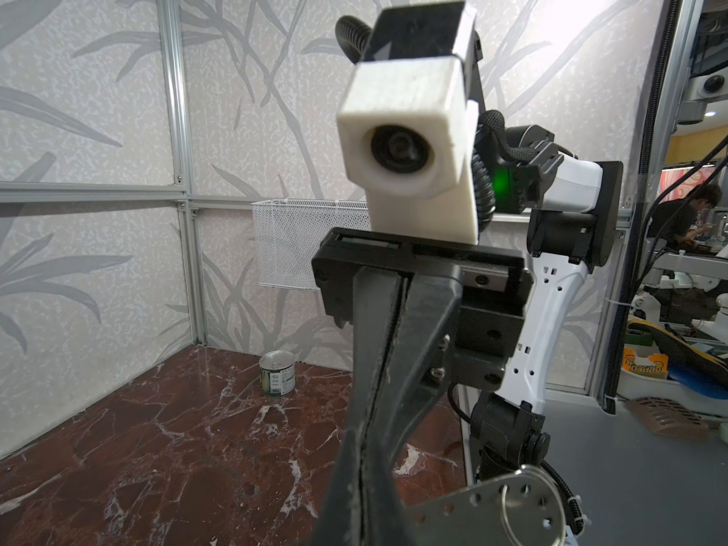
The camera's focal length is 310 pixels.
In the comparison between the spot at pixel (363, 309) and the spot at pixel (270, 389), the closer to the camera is the spot at pixel (363, 309).
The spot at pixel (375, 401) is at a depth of 4.3 inches.
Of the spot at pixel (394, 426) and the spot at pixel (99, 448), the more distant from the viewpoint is the spot at pixel (99, 448).
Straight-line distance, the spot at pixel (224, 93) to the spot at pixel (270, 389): 26.2 inches.
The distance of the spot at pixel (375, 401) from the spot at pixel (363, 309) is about 1.3 inches.
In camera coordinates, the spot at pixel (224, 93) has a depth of 29.6 inches.
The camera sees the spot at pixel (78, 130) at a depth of 22.9 inches.
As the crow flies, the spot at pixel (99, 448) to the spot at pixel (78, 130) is 21.4 inches.
